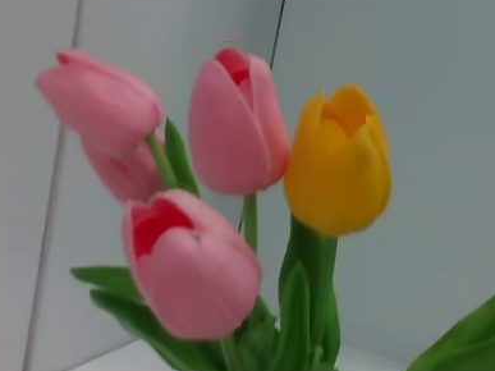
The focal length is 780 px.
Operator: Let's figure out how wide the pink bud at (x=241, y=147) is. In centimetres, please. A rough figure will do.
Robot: 3 cm
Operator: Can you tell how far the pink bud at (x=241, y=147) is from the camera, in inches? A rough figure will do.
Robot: 10 in
